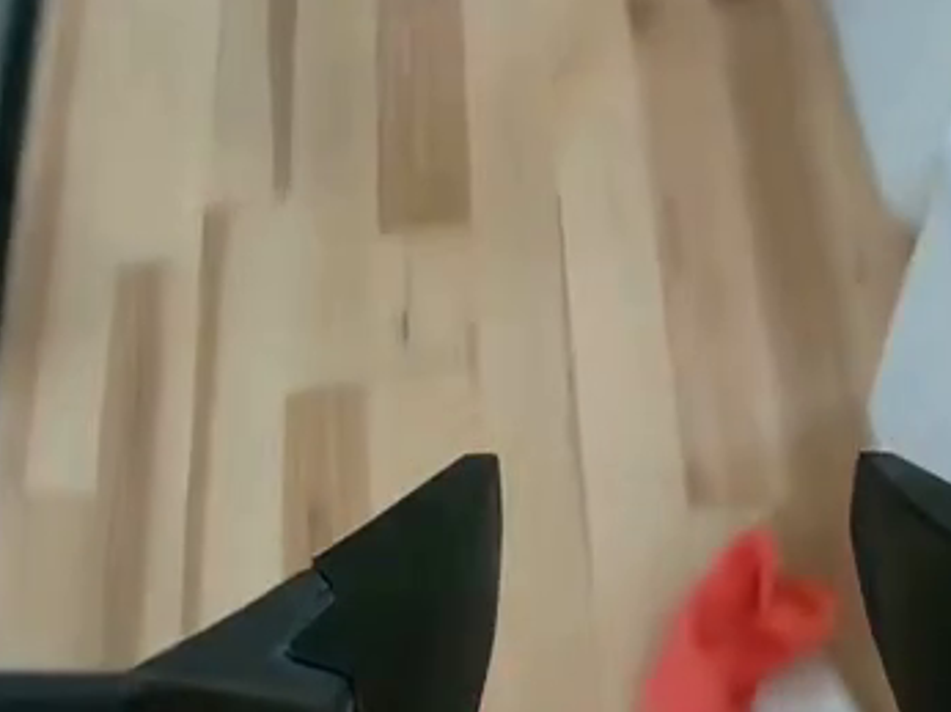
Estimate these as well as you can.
Is the gripper more to the left than the red garment at [737, 672] is?
yes
please estimate depth for the red garment at [737, 672]
32.7cm
